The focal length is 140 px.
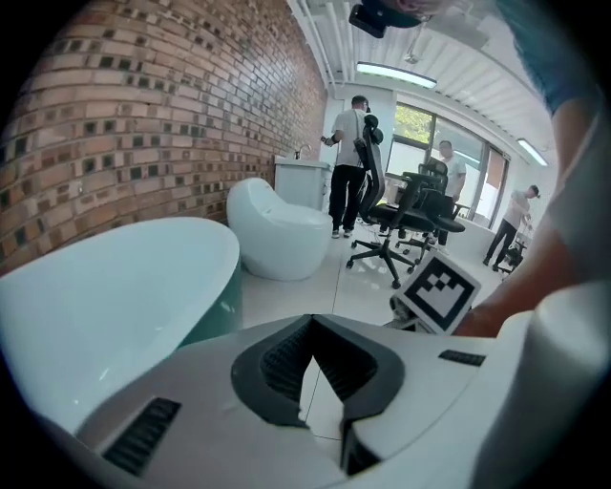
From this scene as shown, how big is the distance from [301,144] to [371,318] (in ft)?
6.90

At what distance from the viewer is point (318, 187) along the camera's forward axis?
131.1 centimetres

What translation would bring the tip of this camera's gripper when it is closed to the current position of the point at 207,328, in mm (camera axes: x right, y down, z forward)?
(-139, 63, 41)

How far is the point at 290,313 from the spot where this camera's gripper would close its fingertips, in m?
0.73

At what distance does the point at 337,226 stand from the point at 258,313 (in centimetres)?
137.4

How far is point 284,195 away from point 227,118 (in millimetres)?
860

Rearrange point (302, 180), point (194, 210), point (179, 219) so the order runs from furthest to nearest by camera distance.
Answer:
point (302, 180), point (194, 210), point (179, 219)

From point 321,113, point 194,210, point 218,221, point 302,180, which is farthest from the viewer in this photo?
point 321,113

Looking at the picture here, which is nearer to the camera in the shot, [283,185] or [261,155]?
[261,155]

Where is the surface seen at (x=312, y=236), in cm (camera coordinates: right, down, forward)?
(2.7, -1.9, 79.6)

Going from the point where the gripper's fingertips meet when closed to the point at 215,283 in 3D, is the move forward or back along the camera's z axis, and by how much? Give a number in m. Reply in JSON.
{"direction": "forward", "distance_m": 0.084}

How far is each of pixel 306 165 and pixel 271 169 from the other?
34.4 centimetres

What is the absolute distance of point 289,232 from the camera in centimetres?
75.0

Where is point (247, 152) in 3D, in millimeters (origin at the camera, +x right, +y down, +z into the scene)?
(-438, -640, 922)

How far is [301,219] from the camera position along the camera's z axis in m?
0.79

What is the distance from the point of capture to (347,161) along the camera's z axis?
56.74 inches

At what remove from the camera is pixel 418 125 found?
2.16m

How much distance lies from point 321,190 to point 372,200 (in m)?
0.59

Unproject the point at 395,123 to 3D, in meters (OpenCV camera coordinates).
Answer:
(1.877, -2.482, 2.310)

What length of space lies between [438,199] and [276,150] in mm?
1991

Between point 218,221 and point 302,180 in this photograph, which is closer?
point 218,221

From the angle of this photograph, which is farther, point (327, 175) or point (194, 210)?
point (327, 175)

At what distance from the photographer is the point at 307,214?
88.2 centimetres

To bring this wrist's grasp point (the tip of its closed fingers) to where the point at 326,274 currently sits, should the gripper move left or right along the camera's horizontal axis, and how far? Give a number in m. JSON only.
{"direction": "right", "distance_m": 0.139}

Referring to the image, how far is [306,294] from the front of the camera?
878 mm

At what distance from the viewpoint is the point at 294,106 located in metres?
1.28

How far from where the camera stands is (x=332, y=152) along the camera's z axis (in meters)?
2.69
